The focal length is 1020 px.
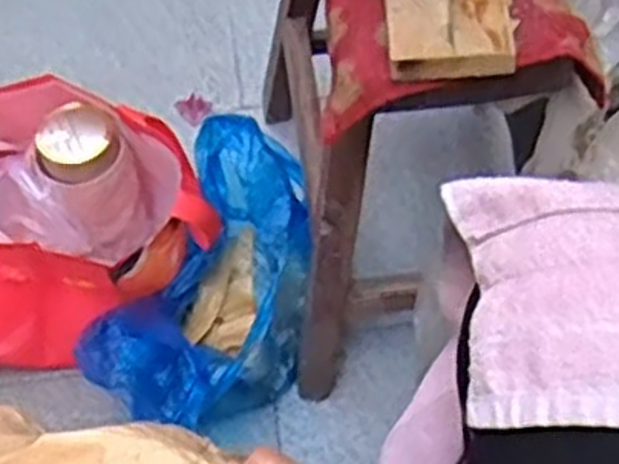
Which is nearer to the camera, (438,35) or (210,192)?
(438,35)

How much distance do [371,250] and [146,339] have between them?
0.277m

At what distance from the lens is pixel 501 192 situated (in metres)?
0.536

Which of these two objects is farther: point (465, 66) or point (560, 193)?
point (465, 66)

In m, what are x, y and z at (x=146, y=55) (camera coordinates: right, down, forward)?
(-0.191, -0.207, 1.192)

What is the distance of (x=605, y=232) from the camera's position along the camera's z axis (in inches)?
19.73

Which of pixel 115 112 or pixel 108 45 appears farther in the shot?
pixel 108 45

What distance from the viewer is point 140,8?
1245mm

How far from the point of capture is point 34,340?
3.116 feet

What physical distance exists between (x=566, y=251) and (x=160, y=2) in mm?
862

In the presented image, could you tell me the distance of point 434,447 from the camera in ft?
2.327

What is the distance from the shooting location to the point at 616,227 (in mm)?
503

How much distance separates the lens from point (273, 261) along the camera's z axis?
0.842 metres

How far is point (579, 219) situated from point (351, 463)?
47.4cm

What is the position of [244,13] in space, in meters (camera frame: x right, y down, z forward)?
(-0.079, -0.267, 1.237)

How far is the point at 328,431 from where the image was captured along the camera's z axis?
937 mm

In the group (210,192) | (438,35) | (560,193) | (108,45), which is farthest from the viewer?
(108,45)

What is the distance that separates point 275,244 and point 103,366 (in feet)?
0.575

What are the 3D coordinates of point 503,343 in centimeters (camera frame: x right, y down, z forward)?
(9.7, 5.6, 51.0)

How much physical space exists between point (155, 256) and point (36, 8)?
1.721ft

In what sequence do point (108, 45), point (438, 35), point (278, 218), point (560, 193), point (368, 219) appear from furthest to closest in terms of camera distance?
1. point (108, 45)
2. point (368, 219)
3. point (278, 218)
4. point (438, 35)
5. point (560, 193)

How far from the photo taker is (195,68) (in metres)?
1.182

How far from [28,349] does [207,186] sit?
0.225 metres
